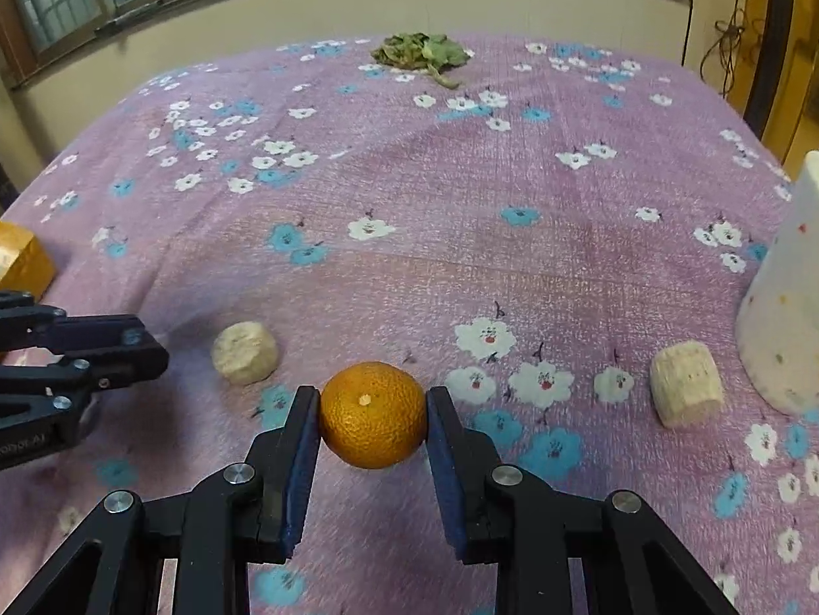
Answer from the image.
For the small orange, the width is 29 mm.
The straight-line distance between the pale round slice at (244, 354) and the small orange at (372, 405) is 88 mm.
